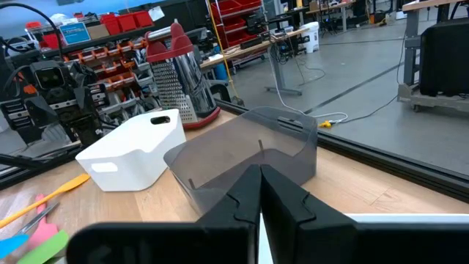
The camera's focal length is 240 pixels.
From the wrist camera, does the pink spatula at <46, 230> show up left or right of the gripper? Use a full sentence.
To center on the pink spatula at <46, 230>, the arm must translate left.
Distance from the jaw tips to the pink spatula at <46, 230> along the approach axis? Roughly is fine. Use a full sentence.
The gripper's remaining advance to be level with the pink spatula at <46, 230> is 207 millimetres.
I'm the arm. In my wrist camera, how far is the pink spatula at <46, 230> above or below where I'm pointing? Roughly is fine. Use a full sentence.
Looking through the wrist camera, the vertical separation between the gripper's forward line and the pink spatula at <46, 230> is 228 millimetres down.
